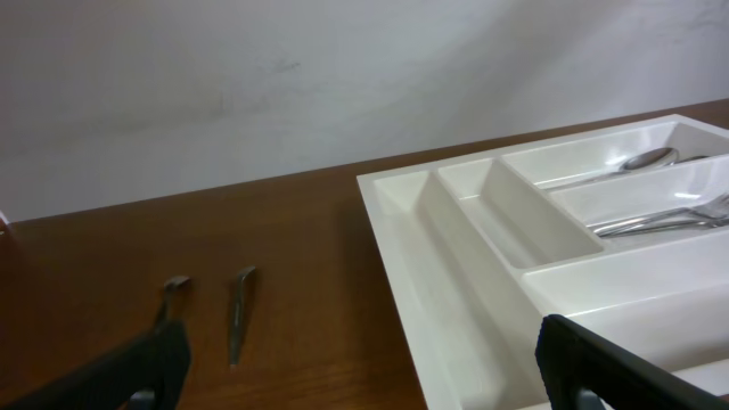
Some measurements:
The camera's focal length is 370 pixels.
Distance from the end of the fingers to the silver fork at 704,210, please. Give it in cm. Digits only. 44.9
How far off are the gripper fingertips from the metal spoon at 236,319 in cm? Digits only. 27.9
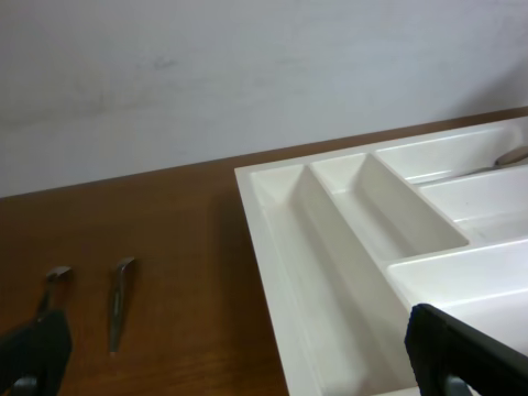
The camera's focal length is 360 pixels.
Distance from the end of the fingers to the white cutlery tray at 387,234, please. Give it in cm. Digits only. 32.4
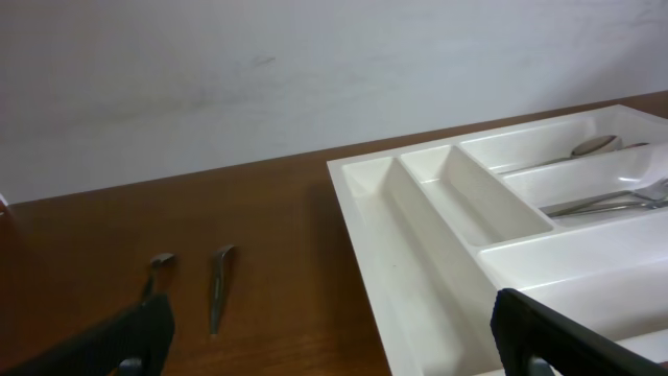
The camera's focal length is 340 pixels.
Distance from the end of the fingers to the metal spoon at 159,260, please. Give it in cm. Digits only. 36.8
